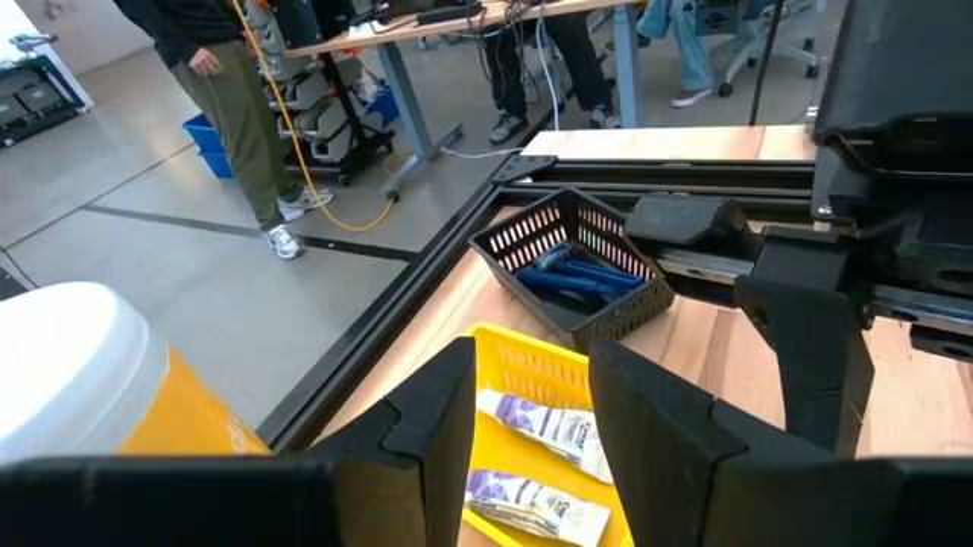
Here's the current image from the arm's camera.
### left/right distance from the fingertips to the black bin at (576, 281)
(a) right: 6.0 centimeters
(b) left: 6.0 centimeters
a

### Per the end effector's camera, does it need to go up or down to point at the yellow bin at (525, 398)?
(a) up
(b) down
b

### What's the approach distance from the fingertips to the yellow bin at (525, 398)?
(a) 18.1 centimeters
(b) 27.0 centimeters
a

### How much farther forward along the gripper's axis is the black bin at (576, 281) than the fingertips?
(a) 45.4 centimeters
(b) 28.4 centimeters
b

